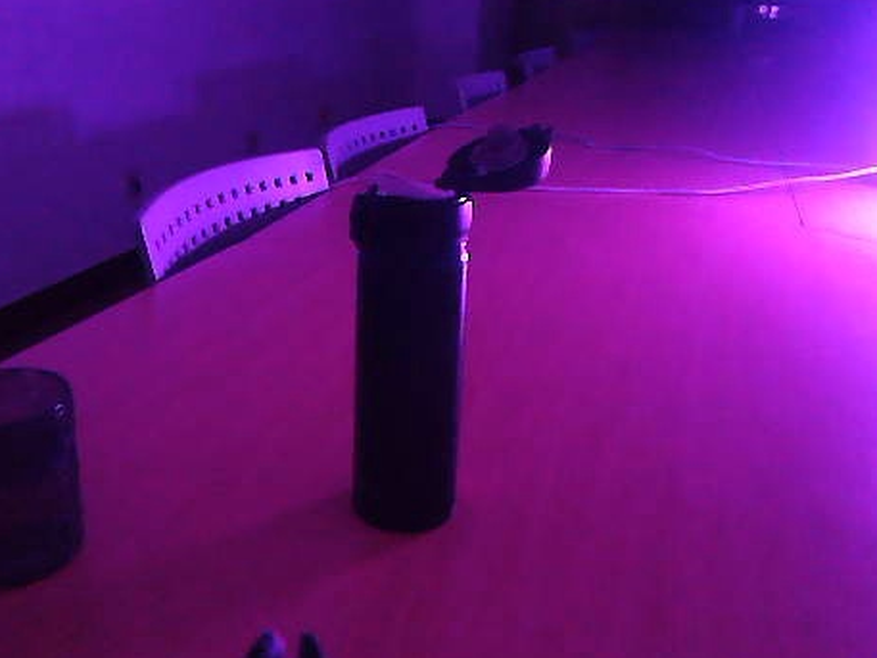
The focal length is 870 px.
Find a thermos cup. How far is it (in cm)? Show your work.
Position in the image: (407, 361)
Edges: (410, 185), (410, 532)
Size in pixels = 532 - 185 = 347 px
Actual size: about 21.0 cm
Distance = focal length * actual size / size in pixels = 870 * 21.0 / 347 = 52.7 cm
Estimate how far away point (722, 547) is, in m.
0.520
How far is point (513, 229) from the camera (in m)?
1.197
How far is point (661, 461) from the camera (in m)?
0.612
